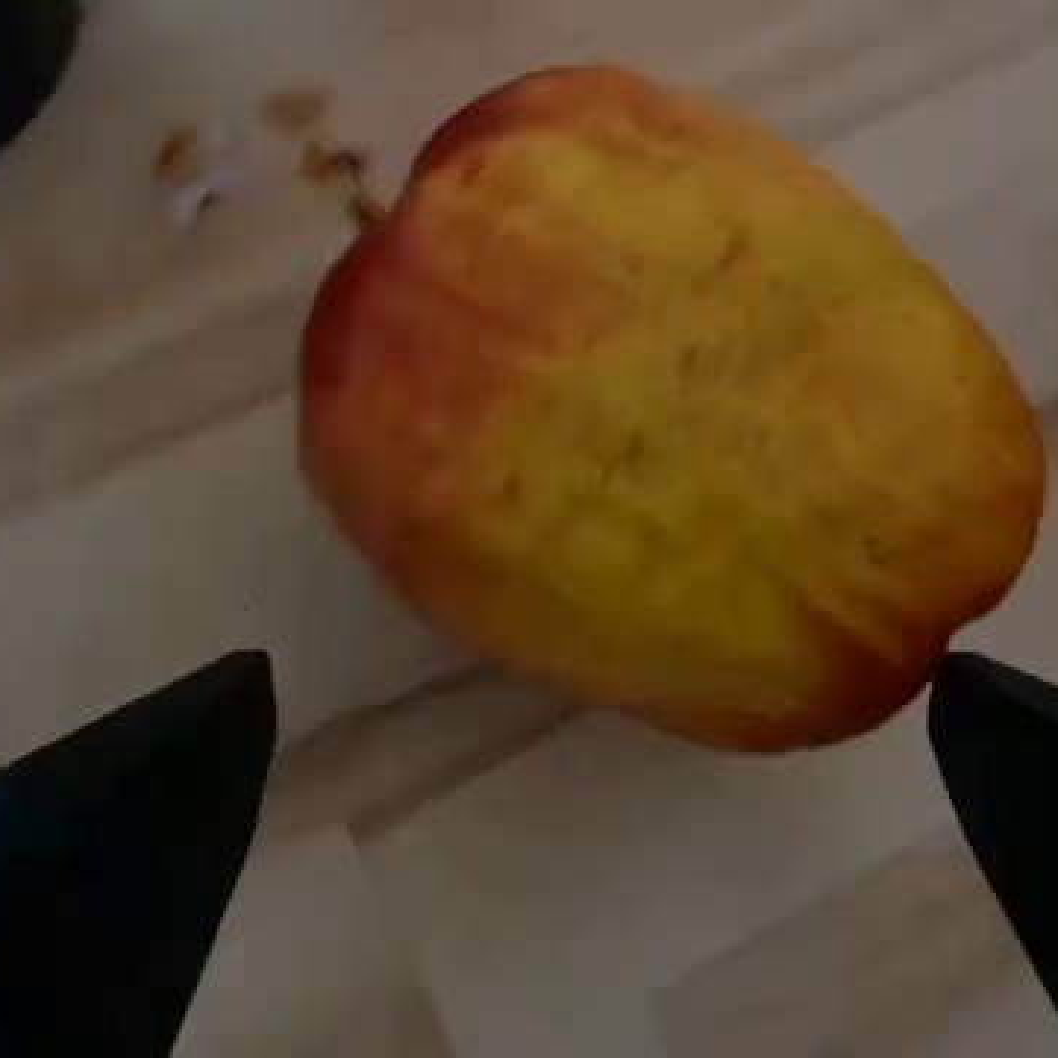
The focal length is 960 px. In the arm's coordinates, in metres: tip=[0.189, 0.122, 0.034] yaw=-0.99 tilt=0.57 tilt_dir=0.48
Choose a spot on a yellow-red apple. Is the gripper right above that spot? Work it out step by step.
Yellow-red apple: at (671, 415)
Spot straight below the gripper: (620, 703)
Error right in the picture ≈ 0.002 m
Error up in the picture ≈ 0.027 m
Picture right, in the arm's axes = (cos(yaw), sin(yaw)) = (cos(-0.99), sin(-0.99)) = (0.549, -0.836)
Picture up, in the arm's axes = (-sin(yaw), cos(yaw)) = (0.836, 0.549)
Move = error right × picture right + error up × picture up = 0.002 × (0.549, -0.836) + 0.027 × (0.836, 0.549) = (0.024, 0.013) m
Target = tip + move = (0.189, 0.122) + (0.024, 0.013) = (0.213, 0.135) m
Distance to move = √(0.024² + 0.013²) = 0.027 m
Lined up (within 0.02 m)? 0.027 ≥ 0.02, so no
